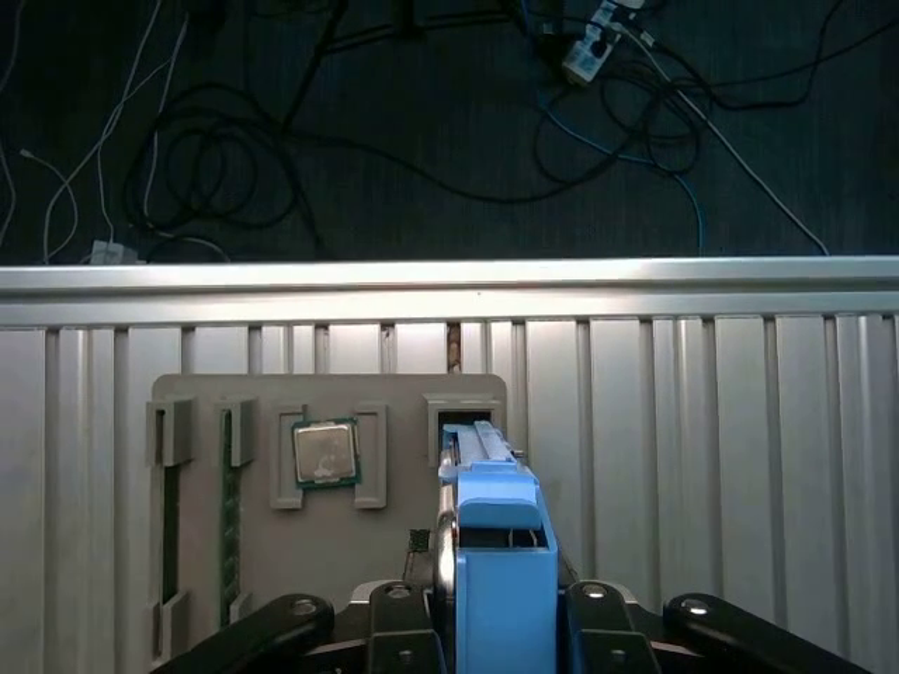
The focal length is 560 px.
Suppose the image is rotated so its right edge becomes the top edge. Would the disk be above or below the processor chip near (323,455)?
Above.
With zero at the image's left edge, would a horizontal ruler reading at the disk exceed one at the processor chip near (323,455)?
Yes.
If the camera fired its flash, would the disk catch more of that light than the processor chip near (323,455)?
Yes.
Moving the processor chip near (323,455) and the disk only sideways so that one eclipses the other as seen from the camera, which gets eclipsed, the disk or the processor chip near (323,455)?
The processor chip.
